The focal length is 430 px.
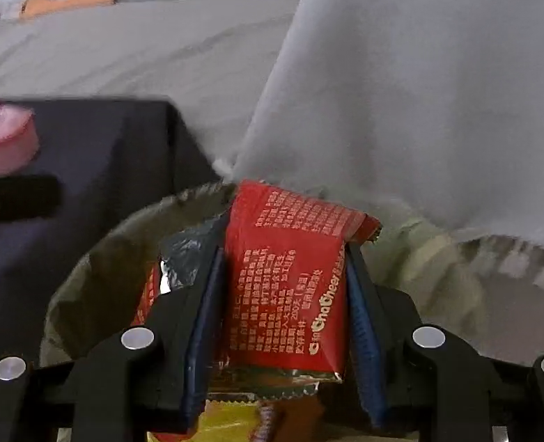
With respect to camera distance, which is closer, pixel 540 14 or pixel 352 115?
pixel 540 14

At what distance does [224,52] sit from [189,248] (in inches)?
18.54

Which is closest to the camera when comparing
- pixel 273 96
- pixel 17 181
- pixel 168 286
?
pixel 168 286

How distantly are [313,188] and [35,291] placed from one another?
0.183m

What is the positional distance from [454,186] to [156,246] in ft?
0.641

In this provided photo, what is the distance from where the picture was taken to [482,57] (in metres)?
0.208

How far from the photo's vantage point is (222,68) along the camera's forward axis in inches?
19.96

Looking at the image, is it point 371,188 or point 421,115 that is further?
point 371,188

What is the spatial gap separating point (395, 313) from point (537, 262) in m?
0.265

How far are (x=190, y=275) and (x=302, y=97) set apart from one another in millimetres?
171

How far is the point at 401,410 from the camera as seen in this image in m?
0.071

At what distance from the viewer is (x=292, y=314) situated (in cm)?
10.5

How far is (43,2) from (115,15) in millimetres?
443

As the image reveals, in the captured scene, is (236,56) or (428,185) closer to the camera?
(428,185)

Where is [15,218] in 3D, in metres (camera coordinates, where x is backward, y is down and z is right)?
(-0.148, 0.003, -0.100)

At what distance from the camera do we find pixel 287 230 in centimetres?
12.2

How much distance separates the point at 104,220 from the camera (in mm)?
295

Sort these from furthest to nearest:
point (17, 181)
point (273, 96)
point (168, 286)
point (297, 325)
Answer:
point (273, 96) → point (17, 181) → point (168, 286) → point (297, 325)

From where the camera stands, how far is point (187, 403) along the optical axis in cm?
7.3

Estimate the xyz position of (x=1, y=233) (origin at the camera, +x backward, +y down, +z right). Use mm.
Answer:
(-256, 16, -186)

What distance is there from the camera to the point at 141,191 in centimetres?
32.9

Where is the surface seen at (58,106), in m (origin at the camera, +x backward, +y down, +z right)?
(-0.411, -0.115, -0.231)

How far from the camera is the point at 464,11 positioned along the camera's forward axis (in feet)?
0.643
